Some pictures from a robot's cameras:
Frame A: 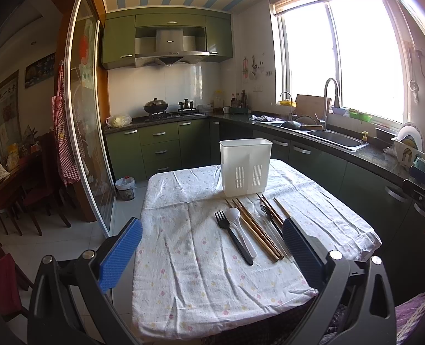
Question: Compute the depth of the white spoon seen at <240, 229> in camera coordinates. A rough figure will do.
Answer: Around 38 cm.

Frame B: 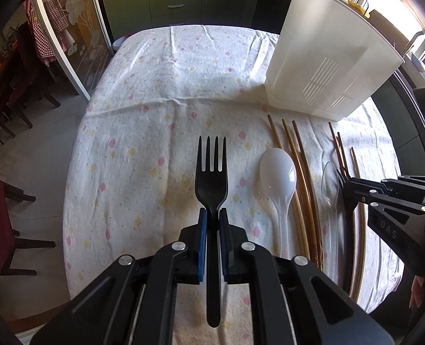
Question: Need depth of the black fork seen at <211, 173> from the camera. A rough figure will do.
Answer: Around 13 cm.

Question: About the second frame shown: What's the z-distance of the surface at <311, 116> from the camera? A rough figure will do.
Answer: Around 20 cm.

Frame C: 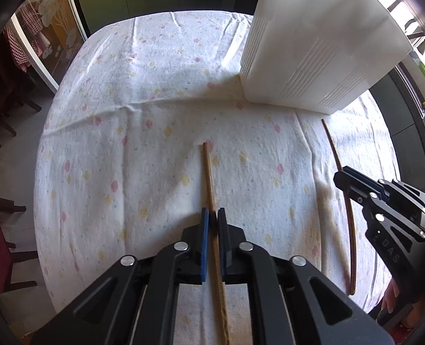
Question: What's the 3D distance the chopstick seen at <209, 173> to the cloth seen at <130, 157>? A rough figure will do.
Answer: Around 7 cm.

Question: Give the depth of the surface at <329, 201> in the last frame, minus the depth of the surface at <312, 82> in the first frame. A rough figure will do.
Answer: -116 cm.

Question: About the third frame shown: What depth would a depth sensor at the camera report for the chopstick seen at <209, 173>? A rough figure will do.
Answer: Around 14 cm.

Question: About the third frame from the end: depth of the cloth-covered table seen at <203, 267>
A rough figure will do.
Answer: Around 28 cm.

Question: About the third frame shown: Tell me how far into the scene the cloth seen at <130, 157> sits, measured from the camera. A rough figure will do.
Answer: Around 13 cm.

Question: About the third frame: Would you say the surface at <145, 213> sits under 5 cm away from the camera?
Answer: No.

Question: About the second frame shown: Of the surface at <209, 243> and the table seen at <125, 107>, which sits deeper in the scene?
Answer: The table seen at <125, 107>.

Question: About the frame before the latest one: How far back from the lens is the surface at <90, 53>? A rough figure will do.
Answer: Around 74 cm.

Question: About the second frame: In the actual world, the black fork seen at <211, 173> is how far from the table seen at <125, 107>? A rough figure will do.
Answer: Around 14 cm.

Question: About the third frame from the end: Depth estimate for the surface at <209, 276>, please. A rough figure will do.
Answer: Around 26 cm.

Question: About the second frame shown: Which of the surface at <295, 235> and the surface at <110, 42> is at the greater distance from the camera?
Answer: The surface at <110, 42>.

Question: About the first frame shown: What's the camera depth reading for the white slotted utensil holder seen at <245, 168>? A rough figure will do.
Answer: Around 47 cm.

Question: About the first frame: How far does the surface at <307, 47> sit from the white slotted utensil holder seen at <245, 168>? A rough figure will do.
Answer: Around 169 cm.

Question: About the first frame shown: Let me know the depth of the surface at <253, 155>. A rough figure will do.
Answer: Around 46 cm.

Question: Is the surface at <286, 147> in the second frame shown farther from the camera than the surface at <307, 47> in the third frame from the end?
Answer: No.

